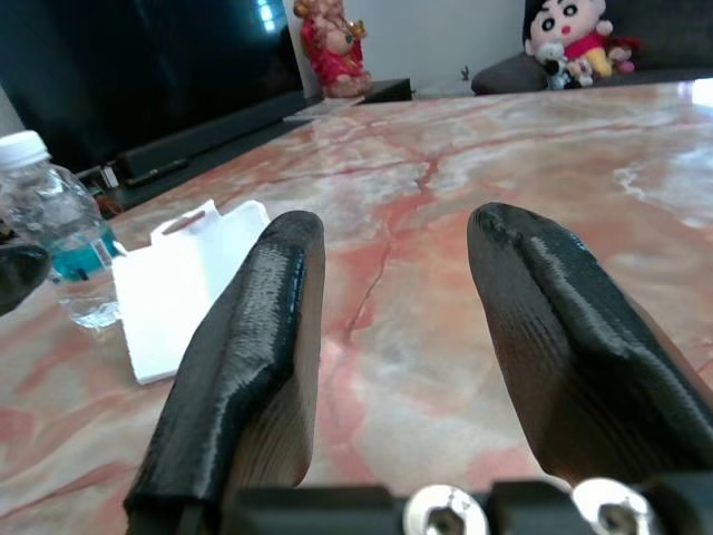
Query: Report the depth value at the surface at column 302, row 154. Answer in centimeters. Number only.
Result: 63.2
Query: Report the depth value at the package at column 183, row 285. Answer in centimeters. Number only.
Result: 28.0
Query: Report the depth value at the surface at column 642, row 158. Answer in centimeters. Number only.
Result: 39.1
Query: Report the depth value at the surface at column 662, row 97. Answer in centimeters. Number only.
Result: 52.7
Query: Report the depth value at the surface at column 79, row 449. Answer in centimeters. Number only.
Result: 22.6
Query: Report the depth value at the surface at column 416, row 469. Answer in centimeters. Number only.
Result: 17.9
